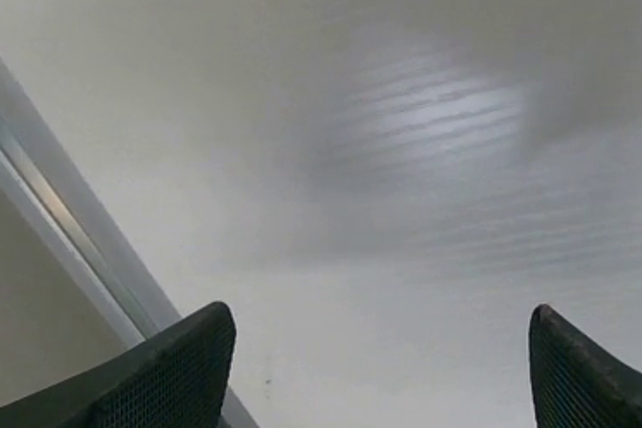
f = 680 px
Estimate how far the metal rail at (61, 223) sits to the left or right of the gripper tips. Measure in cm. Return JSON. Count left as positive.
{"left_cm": 10.6}
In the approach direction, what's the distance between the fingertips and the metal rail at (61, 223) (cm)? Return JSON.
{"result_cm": 6.0}
